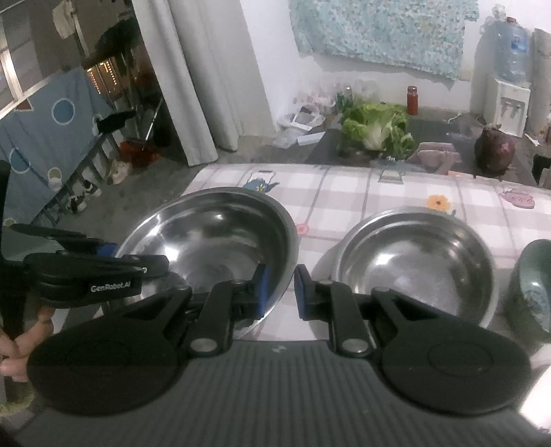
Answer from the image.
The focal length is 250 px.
Operator: Depth of the spot at (99, 88) minus depth of the checked tablecloth @ (348, 193)?
Robot: About 1.36m.
Operator: How far away does the spot at (69, 223) sit from the point where this was shot?
Robot: About 1.58m.
Operator: 3m — is the spot at (110, 75) closer than that to the camera?
Robot: Yes.
Operator: From where this photo was taken, how far away is the spot at (448, 28)?
Robot: About 1.11m.
Operator: Say which is nearer to the lens: the spot at (104, 235) or the spot at (170, 162).
Robot: The spot at (104, 235).
Operator: Estimate how far from the lens the spot at (209, 74) is.
Robot: About 1.35m.
